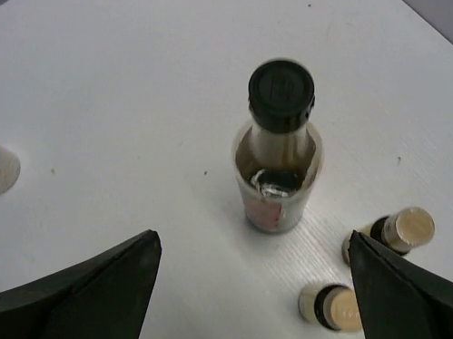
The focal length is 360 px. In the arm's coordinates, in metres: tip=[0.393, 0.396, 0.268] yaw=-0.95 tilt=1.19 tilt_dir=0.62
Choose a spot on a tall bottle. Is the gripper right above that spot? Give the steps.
Tall bottle: pixel (278, 148)
Where the gripper would land: (262, 285)
Error right in the picture ≈ 0.010 m
Error up in the picture ≈ 0.059 m
Picture right, in the arm's axes = (cos(yaw), sin(yaw)) = (cos(-0.95), sin(-0.95)) = (0.582, -0.813)
Picture up, in the arm's axes = (-sin(yaw), cos(yaw)) = (0.813, 0.582)
Move = error right * picture right + error up * picture up = 0.010 * (0.582, -0.813) + 0.059 * (0.813, 0.582) = (0.054, 0.026) m
Goal = tip + move = (0.393, 0.396) + (0.054, 0.026) = (0.447, 0.422) m
Distance to move = sqrt(0.054^2 + 0.026^2) = 0.060 m
Lined up (within 0.02 m)? 0.060 >= 0.02, so no
